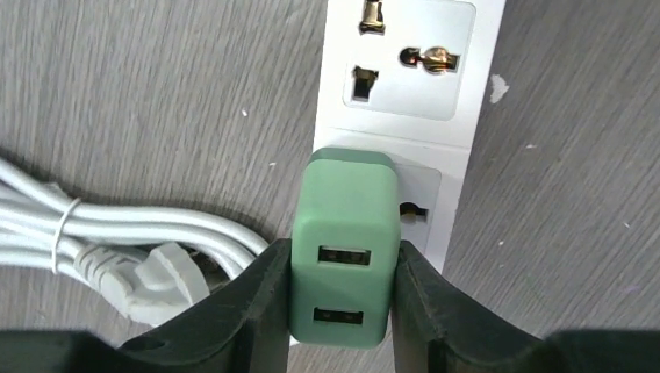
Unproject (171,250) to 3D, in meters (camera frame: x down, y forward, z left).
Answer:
(0.027, 0.211, 0.066)

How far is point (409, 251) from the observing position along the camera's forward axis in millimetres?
128

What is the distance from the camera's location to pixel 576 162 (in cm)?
19.3

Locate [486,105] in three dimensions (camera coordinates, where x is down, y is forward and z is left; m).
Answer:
(-0.031, 0.187, -0.059)

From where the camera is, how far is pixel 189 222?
0.685 ft

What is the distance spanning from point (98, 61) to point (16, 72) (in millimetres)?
35

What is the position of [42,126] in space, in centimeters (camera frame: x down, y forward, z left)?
(-2.5, 21.0, 11.8)

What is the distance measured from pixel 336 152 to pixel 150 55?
0.296 ft

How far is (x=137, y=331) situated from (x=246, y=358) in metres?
0.198

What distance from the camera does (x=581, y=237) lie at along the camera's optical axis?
0.680 feet

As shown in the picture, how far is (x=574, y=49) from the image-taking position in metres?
0.175

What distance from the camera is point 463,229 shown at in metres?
0.212

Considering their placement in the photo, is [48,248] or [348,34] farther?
[48,248]

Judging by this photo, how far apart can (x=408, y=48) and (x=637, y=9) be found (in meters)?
0.088

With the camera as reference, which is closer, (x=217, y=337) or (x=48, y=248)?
(x=217, y=337)

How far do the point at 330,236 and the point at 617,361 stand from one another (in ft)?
0.295

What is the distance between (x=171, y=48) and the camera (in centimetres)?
19.0

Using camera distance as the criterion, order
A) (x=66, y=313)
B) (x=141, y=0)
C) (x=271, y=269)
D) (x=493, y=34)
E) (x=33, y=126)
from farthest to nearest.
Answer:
(x=66, y=313)
(x=33, y=126)
(x=141, y=0)
(x=493, y=34)
(x=271, y=269)

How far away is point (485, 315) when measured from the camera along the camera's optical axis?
8.6 cm

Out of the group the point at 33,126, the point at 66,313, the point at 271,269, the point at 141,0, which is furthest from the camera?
the point at 66,313

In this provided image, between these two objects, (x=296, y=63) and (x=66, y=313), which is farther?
(x=66, y=313)

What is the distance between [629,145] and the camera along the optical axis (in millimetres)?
188

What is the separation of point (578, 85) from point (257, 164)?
127 mm
